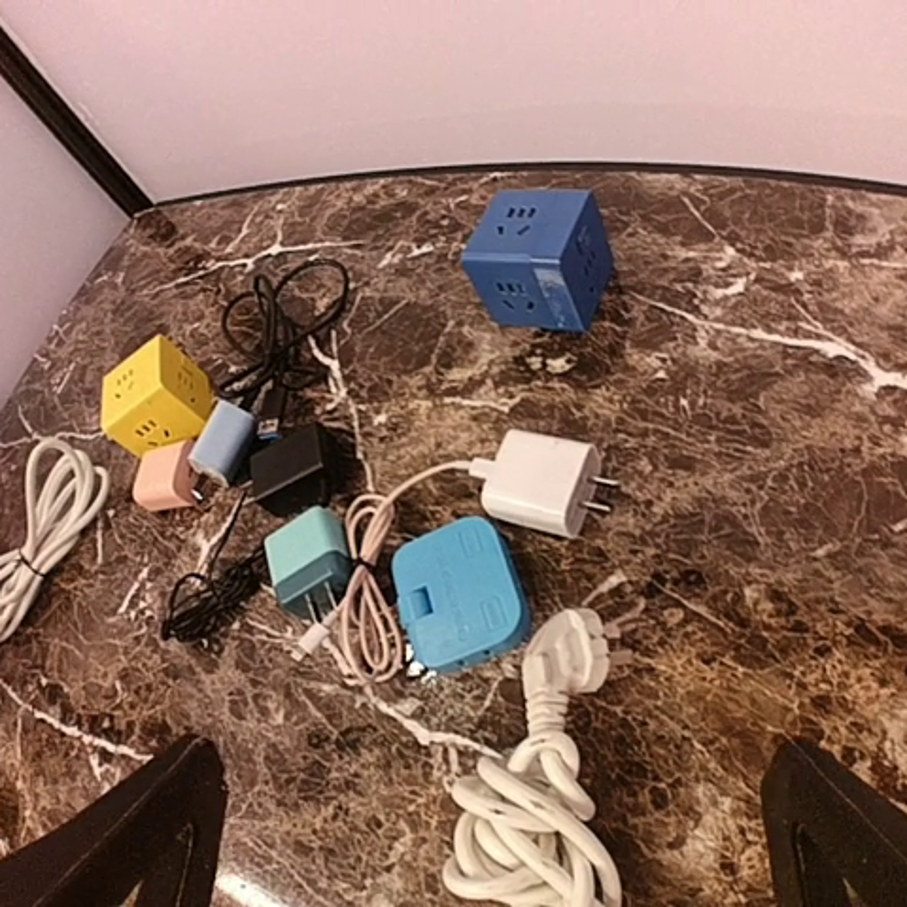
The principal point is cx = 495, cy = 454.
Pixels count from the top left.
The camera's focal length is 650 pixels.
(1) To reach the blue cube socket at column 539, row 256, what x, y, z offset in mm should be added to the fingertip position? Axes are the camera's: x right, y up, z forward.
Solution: [22, 151, 220]
